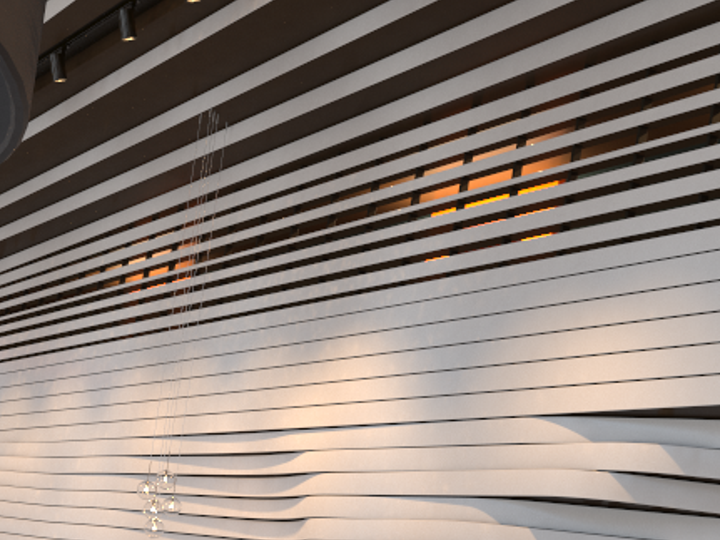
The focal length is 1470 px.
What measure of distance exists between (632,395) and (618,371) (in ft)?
0.67

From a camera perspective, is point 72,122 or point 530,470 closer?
point 530,470

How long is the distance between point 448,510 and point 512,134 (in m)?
2.64

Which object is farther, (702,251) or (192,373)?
(192,373)

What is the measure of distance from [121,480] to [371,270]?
427 centimetres

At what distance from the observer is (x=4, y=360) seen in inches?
718

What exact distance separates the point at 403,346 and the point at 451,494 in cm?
142

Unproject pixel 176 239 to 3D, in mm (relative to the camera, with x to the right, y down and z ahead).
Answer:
(-1832, -296, 14877)

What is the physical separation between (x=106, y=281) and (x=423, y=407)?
6672mm

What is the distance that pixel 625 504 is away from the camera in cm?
897

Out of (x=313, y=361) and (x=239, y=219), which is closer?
(x=313, y=361)

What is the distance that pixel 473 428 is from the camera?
10.1 m

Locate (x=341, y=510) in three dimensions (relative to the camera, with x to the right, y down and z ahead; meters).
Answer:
(-0.13, 1.81, 11.11)

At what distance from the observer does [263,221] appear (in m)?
13.5

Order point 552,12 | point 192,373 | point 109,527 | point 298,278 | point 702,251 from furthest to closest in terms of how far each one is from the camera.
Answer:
1. point 109,527
2. point 192,373
3. point 298,278
4. point 552,12
5. point 702,251

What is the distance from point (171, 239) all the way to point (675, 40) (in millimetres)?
6788

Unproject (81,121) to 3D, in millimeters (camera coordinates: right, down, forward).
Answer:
(-2690, -1415, 14505)

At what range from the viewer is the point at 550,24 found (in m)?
10.1

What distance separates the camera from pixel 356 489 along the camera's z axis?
36.1 feet

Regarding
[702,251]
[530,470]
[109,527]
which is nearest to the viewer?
[702,251]

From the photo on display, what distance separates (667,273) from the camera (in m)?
8.91

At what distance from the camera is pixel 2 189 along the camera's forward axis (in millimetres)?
17404

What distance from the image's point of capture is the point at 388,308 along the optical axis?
11.3 meters
